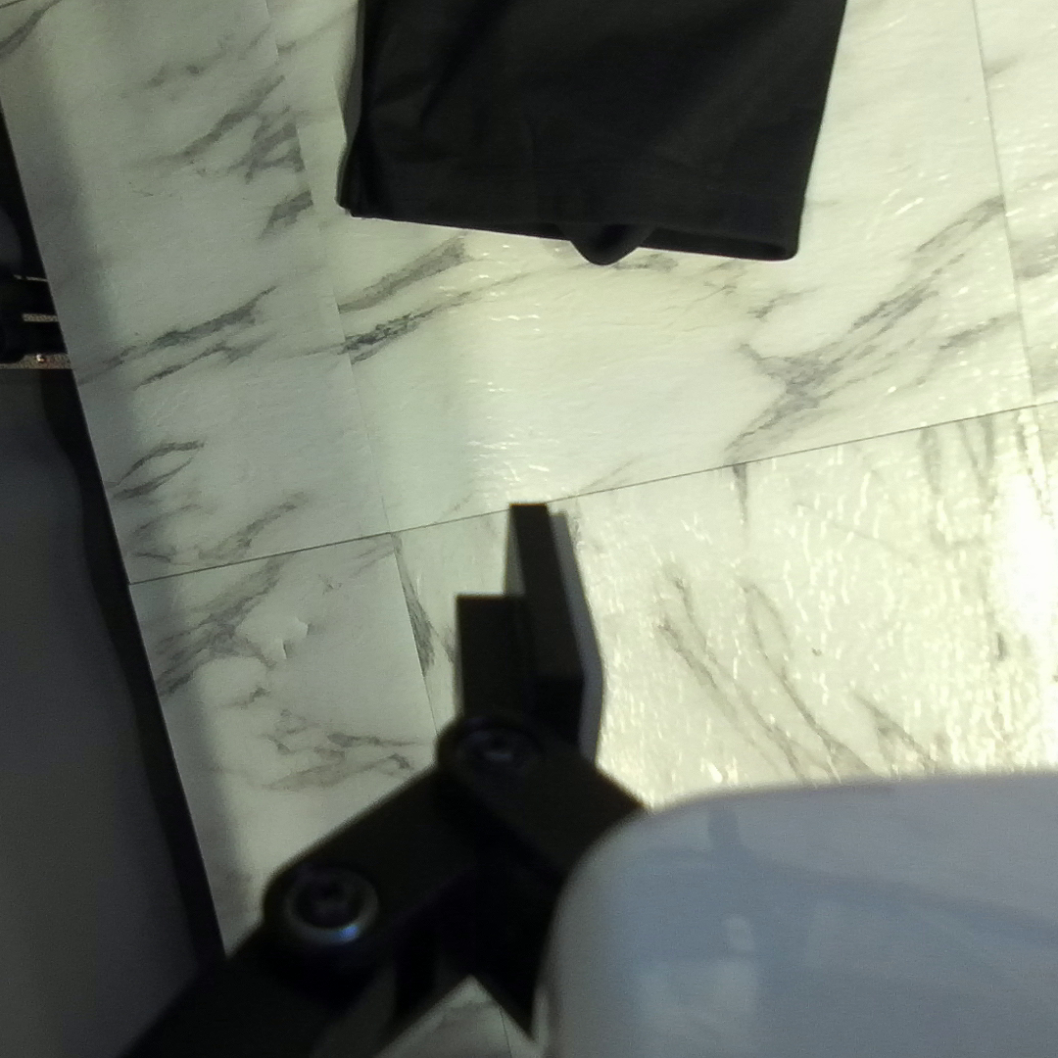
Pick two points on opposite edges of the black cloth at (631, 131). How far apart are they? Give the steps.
Physical span: about 21.2 cm
Endpoints: (354, 131), (816, 131)
Span in the image = 816 - 354 = 462 px
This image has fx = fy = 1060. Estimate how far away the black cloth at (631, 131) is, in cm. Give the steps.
Depth = focal length * physical span / span in the image = 1060 * 21.2 / 462 = 48.6 cm
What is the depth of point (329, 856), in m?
0.097
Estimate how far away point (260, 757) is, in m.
0.595
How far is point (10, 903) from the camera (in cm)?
49.4
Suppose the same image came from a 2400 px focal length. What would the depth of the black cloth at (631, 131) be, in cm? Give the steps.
Depth = focal length * physical span / span in the image = 2400 * 21.2 / 462 = 110.1 cm
